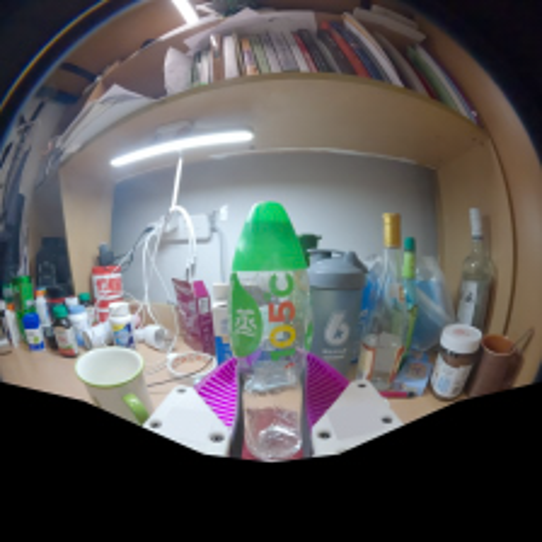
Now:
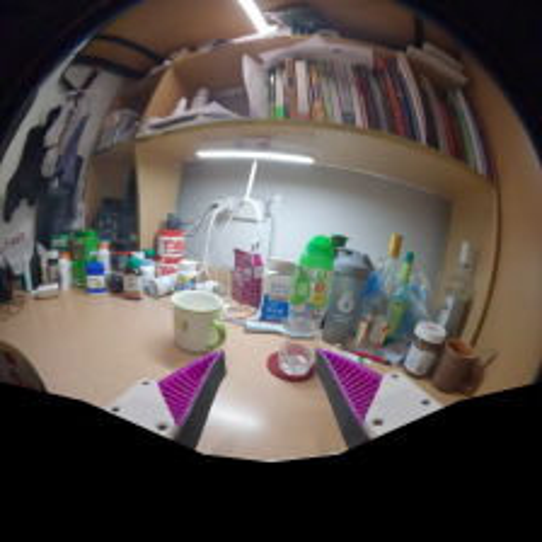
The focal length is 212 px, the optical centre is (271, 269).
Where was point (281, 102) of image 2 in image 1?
[206, 78]
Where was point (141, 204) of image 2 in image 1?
[69, 239]
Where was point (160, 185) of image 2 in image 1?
[89, 214]
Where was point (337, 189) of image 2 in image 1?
[295, 183]
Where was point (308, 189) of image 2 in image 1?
[259, 190]
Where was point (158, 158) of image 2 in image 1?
[84, 183]
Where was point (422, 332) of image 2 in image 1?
[451, 342]
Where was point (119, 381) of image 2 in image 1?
out of view
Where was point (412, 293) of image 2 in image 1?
[422, 292]
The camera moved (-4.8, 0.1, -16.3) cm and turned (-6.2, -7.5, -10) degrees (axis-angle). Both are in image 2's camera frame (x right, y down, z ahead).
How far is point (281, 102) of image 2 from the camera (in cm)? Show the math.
Same point in image 1: (206, 78)
Lens distortion: too large to triangulate
Estimated depth: about 37.7 cm
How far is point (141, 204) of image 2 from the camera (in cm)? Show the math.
Same point in image 1: (69, 239)
Lens distortion: too large to triangulate
Estimated depth: about 56.6 cm
